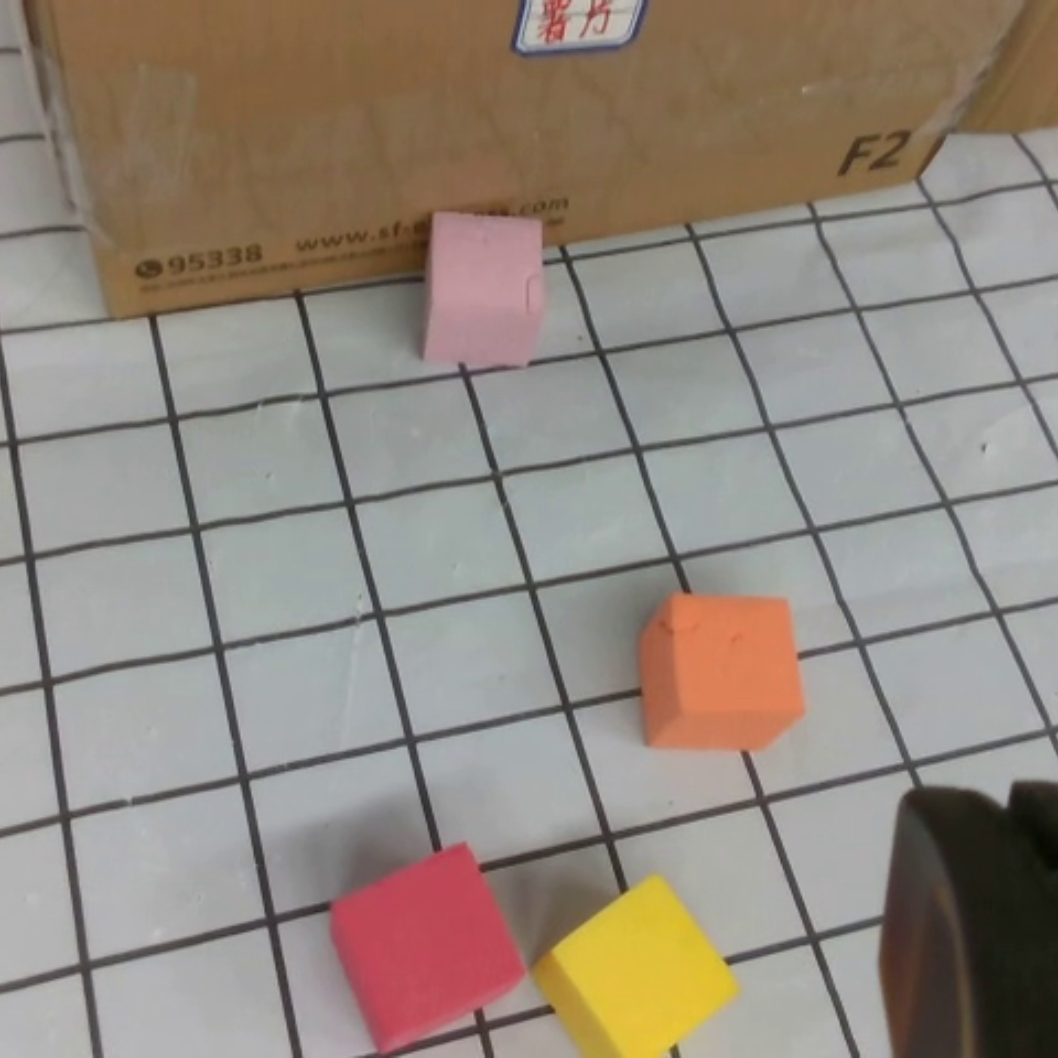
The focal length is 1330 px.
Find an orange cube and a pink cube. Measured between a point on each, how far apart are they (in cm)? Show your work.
Orange cube: pixel (721, 688), depth ≈ 36.7 cm
Pink cube: pixel (488, 258), depth ≈ 42.5 cm
Gap across the image ≈ 14.6 cm
Depth gap = 42.5 - 36.7 = 5.8 cm
Distance = √(gap across the image² + depth gap²) = √(14.6² + 5.8²) = 15.7 cm
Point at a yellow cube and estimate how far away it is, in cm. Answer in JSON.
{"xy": [633, 979], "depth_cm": 33.7}
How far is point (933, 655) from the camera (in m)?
0.419
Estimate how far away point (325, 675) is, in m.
0.394
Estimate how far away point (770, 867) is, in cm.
38.4
